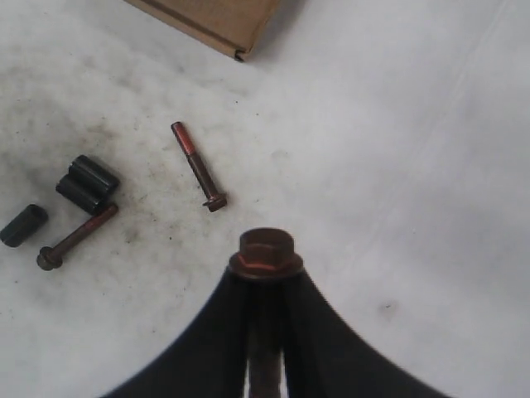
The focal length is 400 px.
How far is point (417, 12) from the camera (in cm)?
30.2
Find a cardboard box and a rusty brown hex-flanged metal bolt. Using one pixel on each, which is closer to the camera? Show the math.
Cardboard box: pixel (228, 25), depth ≈ 30.5 cm
Rusty brown hex-flanged metal bolt: pixel (266, 257), depth ≈ 10.5 cm
Comparison: 10.5 < 30.5
Closer to the camera: rusty brown hex-flanged metal bolt
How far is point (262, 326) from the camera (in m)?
0.11
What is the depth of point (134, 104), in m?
0.32
